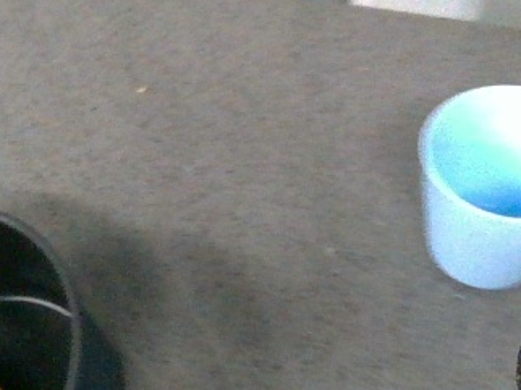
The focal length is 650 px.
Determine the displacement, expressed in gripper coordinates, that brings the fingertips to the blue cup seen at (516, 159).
right by 148 millimetres, down by 67 millimetres, forward by 208 millimetres

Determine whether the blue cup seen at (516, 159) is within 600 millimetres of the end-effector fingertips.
yes

